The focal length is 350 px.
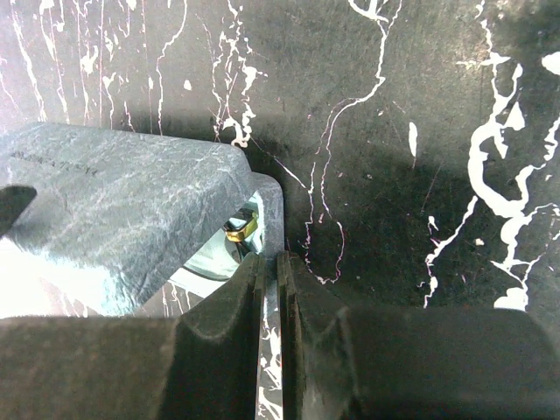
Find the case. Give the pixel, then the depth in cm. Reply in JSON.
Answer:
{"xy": [273, 210], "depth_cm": 14.0}

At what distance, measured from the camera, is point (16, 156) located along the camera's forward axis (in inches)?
6.46

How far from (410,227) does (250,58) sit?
87 mm

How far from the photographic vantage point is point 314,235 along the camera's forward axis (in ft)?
0.468

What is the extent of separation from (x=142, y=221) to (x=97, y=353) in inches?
3.12

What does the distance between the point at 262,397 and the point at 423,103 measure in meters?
0.185

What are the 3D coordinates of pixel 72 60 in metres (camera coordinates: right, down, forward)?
(-0.124, -0.091, 0.203)

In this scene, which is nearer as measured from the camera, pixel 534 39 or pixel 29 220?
pixel 534 39

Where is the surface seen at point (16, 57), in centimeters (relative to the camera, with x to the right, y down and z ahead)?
(-18.8, -11.1, 24.2)

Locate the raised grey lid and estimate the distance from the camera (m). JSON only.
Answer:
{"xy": [114, 197], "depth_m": 0.118}

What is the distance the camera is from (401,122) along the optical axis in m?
0.108

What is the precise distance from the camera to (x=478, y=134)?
97 millimetres

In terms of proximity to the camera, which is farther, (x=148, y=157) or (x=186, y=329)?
(x=148, y=157)

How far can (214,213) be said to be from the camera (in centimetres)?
11.8

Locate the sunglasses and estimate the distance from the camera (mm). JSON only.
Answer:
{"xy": [238, 227], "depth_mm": 154}

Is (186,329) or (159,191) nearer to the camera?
(186,329)

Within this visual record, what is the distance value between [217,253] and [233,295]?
0.075 meters

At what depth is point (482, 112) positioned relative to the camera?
9.5cm

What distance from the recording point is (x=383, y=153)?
0.376ft

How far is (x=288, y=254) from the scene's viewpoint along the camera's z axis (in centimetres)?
13.7
